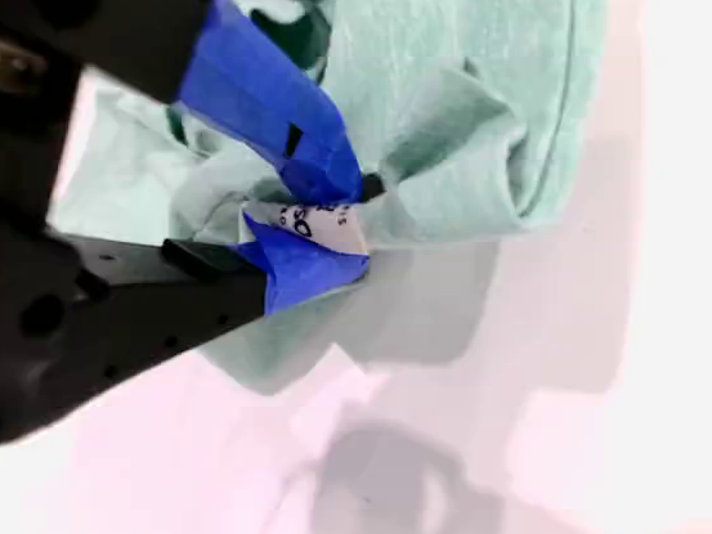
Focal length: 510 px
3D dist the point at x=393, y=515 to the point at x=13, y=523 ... 228 millimeters.
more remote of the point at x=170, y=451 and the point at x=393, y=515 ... The point at x=170, y=451.
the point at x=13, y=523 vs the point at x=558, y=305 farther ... The point at x=13, y=523.
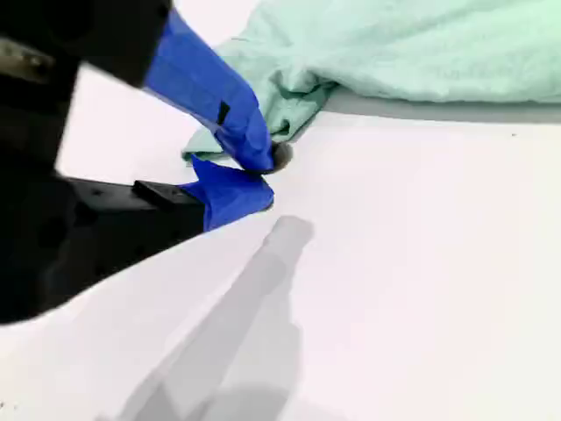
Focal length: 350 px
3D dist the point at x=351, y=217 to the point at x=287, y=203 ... 29 millimeters.
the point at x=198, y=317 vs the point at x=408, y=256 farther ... The point at x=198, y=317.
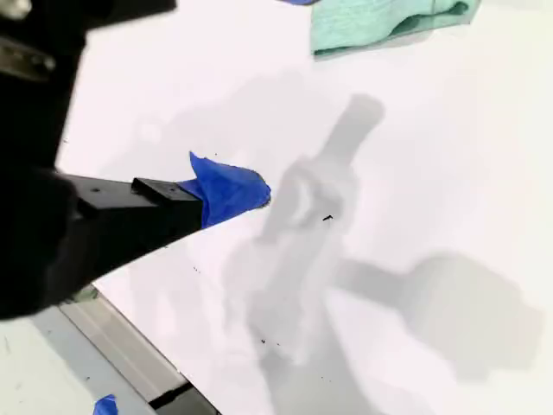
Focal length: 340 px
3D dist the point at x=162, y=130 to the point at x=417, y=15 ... 150 millimeters.
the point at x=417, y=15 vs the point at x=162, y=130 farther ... The point at x=162, y=130.
